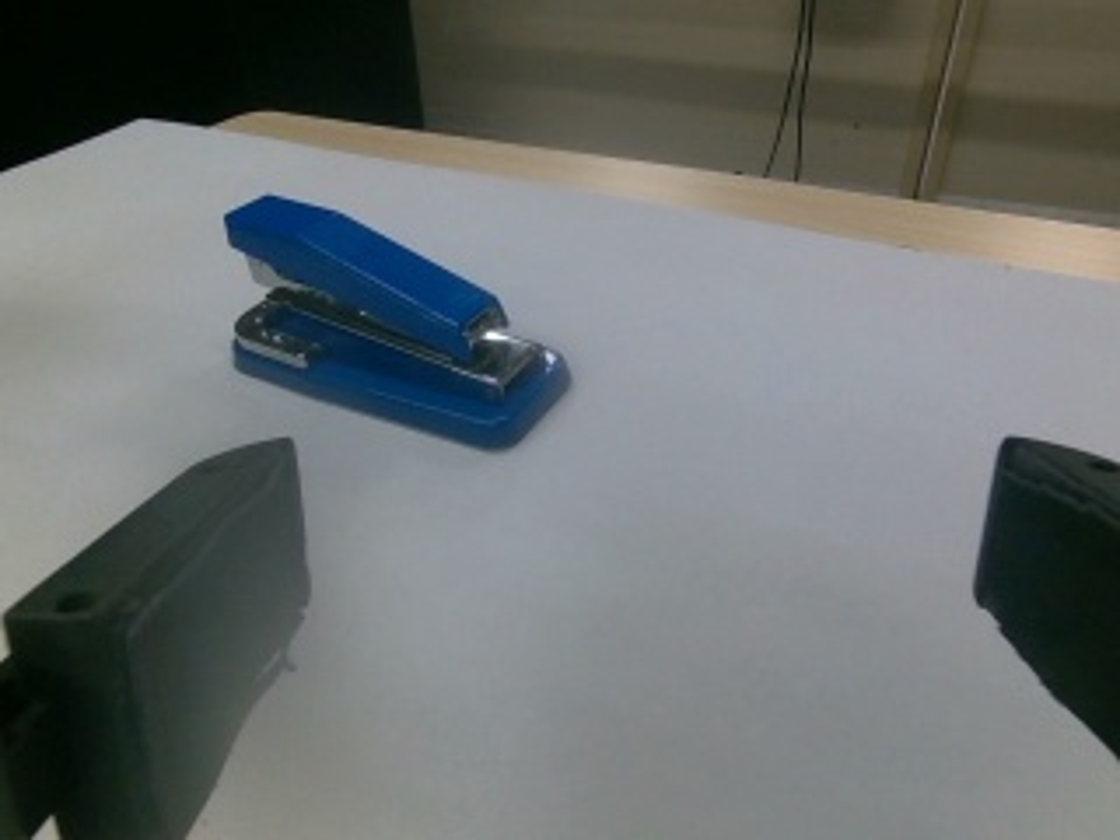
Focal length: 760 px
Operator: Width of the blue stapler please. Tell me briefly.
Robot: Around 58 mm across.
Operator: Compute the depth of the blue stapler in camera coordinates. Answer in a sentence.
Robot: I'd estimate 271 mm.
